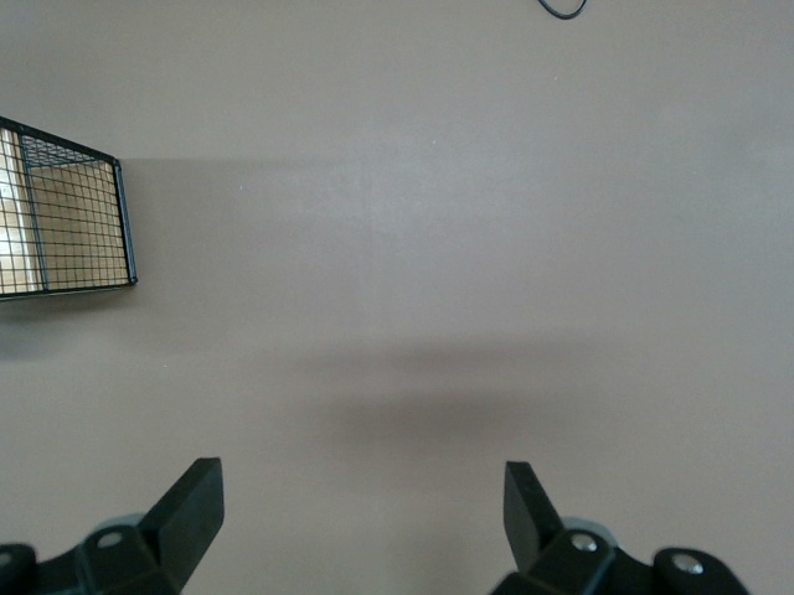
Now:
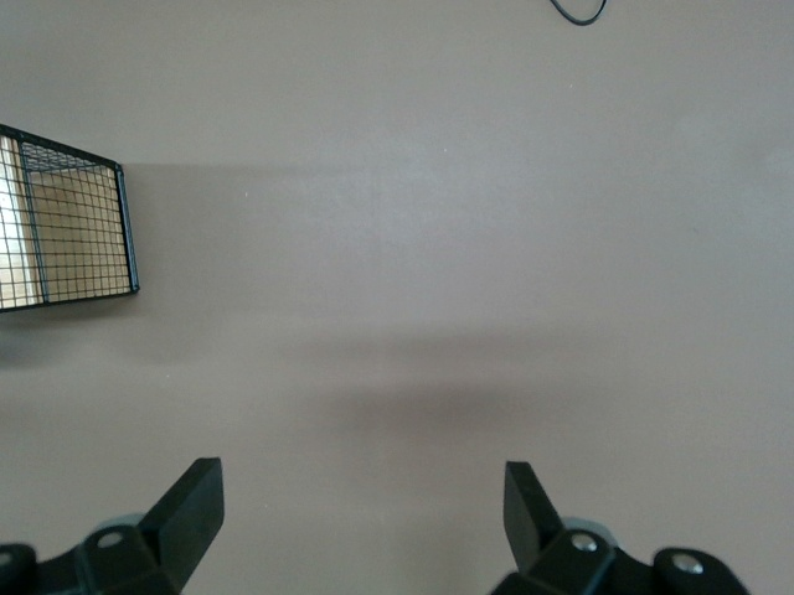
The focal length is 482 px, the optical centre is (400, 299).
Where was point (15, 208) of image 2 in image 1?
[15, 198]
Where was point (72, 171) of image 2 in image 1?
[71, 165]
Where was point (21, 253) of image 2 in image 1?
[22, 241]
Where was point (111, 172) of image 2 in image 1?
[108, 167]
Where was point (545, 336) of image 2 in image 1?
[534, 323]
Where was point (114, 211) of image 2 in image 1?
[112, 204]
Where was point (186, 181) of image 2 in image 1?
[182, 175]
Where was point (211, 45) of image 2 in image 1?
[206, 42]
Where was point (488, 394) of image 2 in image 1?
[479, 381]
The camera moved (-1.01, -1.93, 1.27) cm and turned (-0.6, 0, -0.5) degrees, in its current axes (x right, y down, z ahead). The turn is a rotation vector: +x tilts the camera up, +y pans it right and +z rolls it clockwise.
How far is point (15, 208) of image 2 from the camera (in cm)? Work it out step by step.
Match in image 1: (15, 198)
Lens distortion: small
Without the rotation = (15, 198) rotated by (0.6, 0, 0.5) degrees = (15, 189)
Parallax in y = 189 - 208 = -19 px
Pixels from centre = 189 - 299 = -110 px
Depth = (focal length × move down - pixels from centre × move ahead) / parallax = (482 × (-1.93) - (-110) × 1.27) / (-19) = (-930.26 - (-139.7)) / (-19) = -790.56 / (-19) = 41.6 cm
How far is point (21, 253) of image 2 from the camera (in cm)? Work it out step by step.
Match in image 1: (22, 241)
Lens distortion: small
Without the rotation = (22, 241) rotated by (0.6, 0, 0.5) degrees = (22, 233)
Parallax in y = 233 - 253 = -20 px
Pixels from centre = 233 - 299 = -66 px
Depth = (focal length × move down - pixels from centre × move ahead) / parallax = (482 × (-1.93) - (-66) × 1.27) / (-20) = (-930.26 - (-83.82)) / (-20) = -846.44 / (-20) = 42.3 cm
